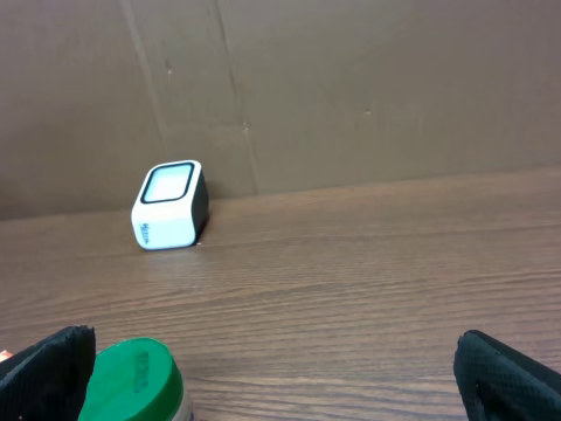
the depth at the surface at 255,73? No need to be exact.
57 centimetres
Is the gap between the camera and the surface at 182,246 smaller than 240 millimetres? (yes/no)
no
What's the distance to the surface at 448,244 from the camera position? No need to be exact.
43 centimetres
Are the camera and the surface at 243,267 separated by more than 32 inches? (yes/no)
no
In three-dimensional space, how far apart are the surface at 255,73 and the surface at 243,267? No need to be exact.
29 centimetres
